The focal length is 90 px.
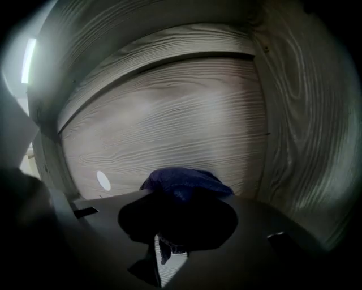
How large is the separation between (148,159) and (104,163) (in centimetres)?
10.5

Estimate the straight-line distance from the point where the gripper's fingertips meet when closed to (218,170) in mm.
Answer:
60

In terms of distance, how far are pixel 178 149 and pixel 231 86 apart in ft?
0.347

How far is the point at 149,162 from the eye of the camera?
0.390 feet

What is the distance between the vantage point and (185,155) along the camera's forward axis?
4.36 inches

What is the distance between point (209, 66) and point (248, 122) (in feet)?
0.287

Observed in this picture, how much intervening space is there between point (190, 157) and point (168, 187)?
0.047 metres

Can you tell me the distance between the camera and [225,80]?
0.085 m

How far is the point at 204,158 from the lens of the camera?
108 millimetres

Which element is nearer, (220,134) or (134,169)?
(220,134)

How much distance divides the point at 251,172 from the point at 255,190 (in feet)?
0.130

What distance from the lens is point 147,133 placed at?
111 millimetres

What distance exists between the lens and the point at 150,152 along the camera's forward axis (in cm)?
11.6

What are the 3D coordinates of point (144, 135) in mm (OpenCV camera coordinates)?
(-51, -11, 112)

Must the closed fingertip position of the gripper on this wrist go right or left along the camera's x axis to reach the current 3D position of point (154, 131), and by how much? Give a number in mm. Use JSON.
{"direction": "left", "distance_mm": 29}

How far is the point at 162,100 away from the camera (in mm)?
100

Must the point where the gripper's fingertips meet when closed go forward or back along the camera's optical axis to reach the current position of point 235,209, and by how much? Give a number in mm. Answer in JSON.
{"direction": "back", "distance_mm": 62}

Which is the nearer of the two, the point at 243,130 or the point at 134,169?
the point at 243,130

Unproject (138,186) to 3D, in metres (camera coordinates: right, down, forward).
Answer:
(-0.075, 0.076, 0.131)

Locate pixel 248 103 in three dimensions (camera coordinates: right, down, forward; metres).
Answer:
(0.085, -0.051, 0.086)

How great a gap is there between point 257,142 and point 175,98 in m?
0.122

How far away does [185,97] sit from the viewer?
96 mm

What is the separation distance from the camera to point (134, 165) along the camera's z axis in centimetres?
12.3

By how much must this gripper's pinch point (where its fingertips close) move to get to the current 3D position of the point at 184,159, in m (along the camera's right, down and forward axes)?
(0.012, -0.032, 0.005)
